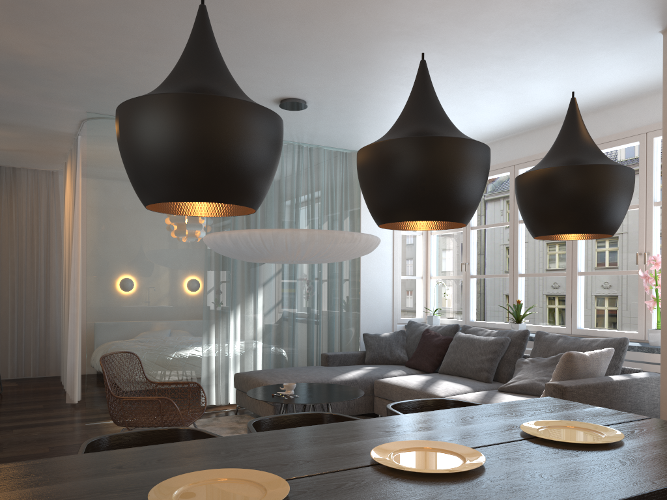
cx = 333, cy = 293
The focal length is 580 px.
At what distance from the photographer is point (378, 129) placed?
5.63 m

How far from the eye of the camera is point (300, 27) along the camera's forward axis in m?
3.46

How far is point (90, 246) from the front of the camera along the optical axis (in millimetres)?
5145

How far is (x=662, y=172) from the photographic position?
11.4 feet

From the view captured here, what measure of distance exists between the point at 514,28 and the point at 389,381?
2921mm

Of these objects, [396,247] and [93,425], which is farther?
[396,247]

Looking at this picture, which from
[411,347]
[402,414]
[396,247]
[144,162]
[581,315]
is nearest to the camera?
[144,162]

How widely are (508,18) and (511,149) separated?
8.52 ft

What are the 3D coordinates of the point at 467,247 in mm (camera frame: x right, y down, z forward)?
(1478, -503, 6358)

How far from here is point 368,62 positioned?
3990 mm

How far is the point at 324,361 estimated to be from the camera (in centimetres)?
595

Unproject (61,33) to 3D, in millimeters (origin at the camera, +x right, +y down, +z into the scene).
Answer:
(-1680, -1606, 3558)

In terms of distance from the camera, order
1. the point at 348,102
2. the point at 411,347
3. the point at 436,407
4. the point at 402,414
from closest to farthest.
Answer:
the point at 402,414, the point at 436,407, the point at 348,102, the point at 411,347

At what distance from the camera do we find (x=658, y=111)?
4.48 m

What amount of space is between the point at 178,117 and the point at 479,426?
1635 mm

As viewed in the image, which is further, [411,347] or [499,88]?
[411,347]

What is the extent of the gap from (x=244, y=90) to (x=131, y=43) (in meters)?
1.04

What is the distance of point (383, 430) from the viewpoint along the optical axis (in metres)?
2.19

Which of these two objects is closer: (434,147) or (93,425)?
(434,147)

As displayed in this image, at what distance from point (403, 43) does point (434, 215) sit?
2446mm

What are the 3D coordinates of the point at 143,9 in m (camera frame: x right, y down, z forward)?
(-1.07, -1.60, 3.25)

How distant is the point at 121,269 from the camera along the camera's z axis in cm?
527

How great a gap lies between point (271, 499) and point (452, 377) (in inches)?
152
